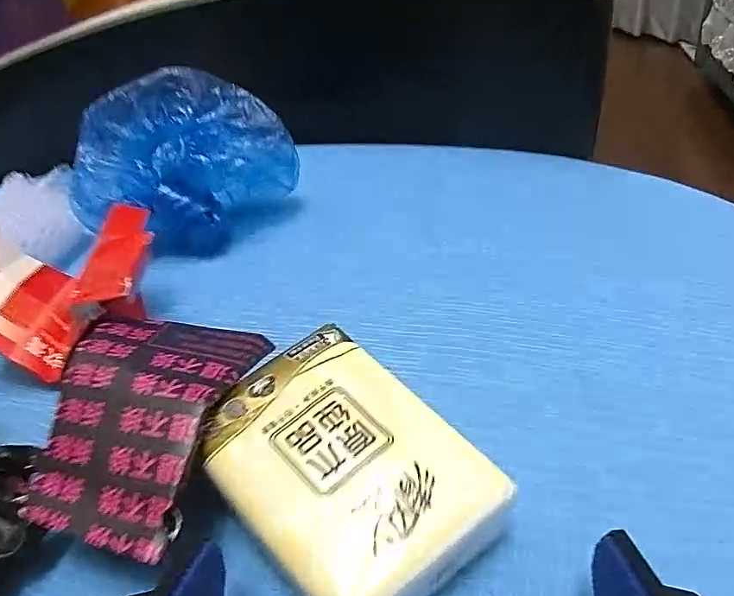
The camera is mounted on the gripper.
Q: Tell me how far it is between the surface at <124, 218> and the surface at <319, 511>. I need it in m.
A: about 0.137 meters
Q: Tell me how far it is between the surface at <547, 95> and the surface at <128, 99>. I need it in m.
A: about 0.200 meters
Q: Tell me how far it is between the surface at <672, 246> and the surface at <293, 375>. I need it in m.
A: about 0.176 meters
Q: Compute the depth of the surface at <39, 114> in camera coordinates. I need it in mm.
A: about 318 millimeters
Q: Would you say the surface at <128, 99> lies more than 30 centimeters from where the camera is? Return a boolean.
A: false
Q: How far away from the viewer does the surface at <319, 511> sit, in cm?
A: about 10.7 centimeters
